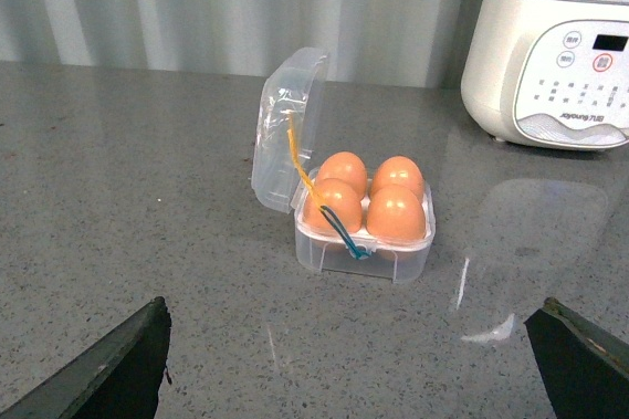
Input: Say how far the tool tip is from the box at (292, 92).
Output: Distance is 184 mm.
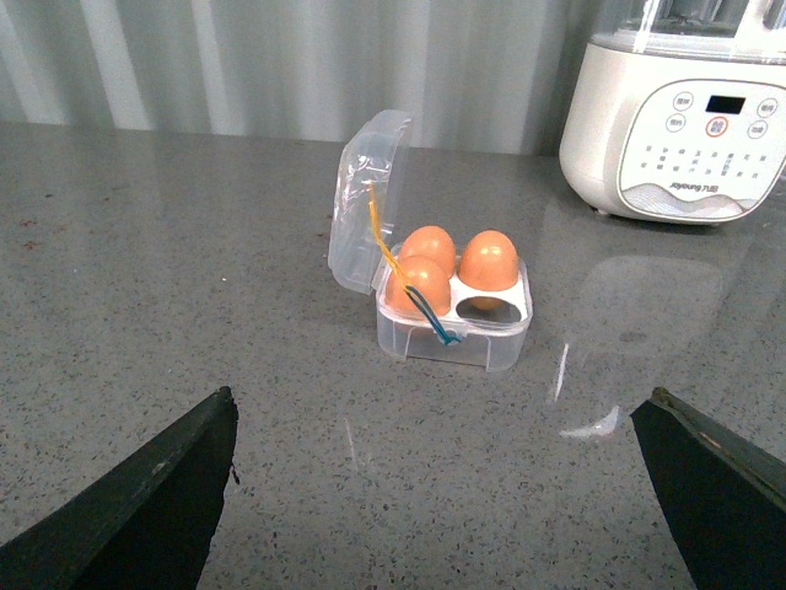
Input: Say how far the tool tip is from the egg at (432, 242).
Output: Distance is 239 mm.
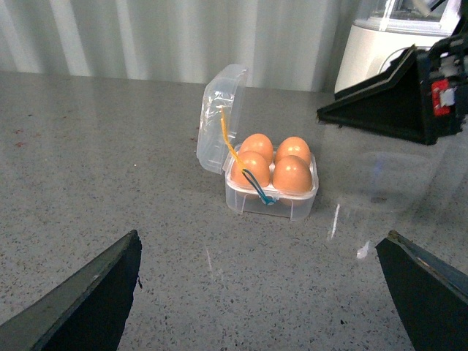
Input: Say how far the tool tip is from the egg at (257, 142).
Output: Distance is 239 mm.
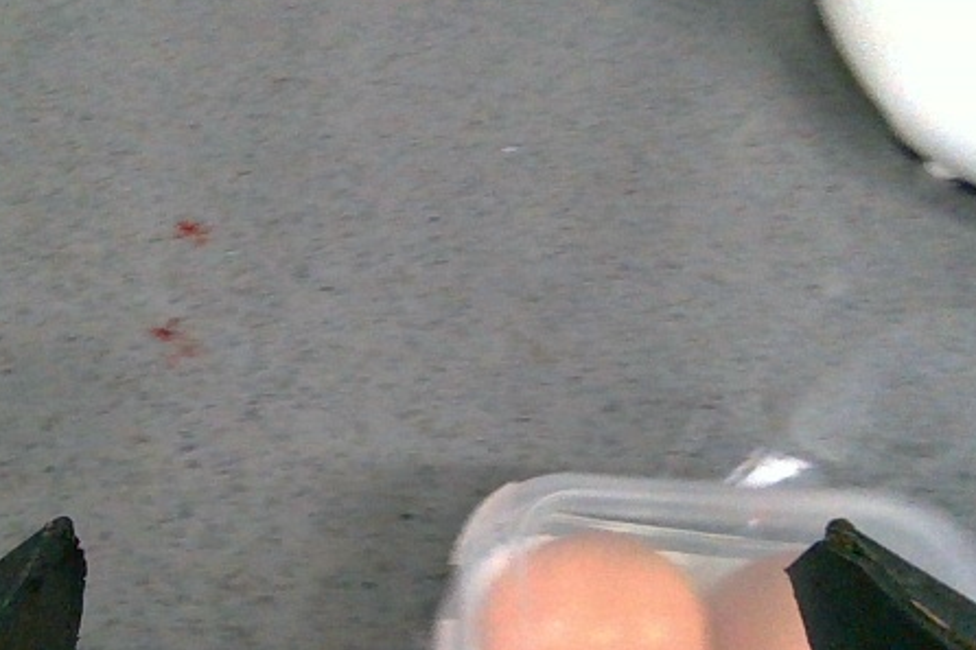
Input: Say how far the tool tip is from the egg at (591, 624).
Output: Distance is 63 mm.
